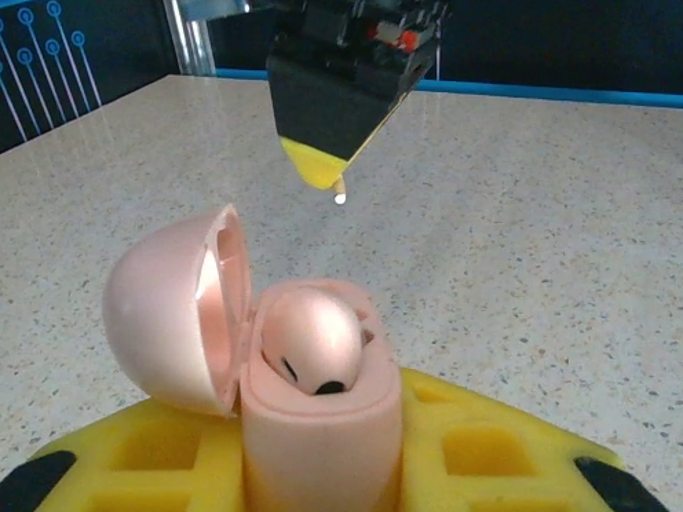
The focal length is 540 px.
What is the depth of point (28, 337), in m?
0.31
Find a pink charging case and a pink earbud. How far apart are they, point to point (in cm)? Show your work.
Pink charging case: at (182, 313), depth ≈ 5.8 cm
Pink earbud: at (313, 343), depth ≈ 6.3 cm
Offset across the image ≈ 1.5 cm
Depth offset = 6.3 − 5.8 = 0.5 cm
Straight-line distance = √(offset across the image² + depth offset²) = √(1.5² + 0.5²) = 1.6 cm
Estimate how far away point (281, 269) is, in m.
0.34
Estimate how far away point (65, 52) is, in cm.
62.8
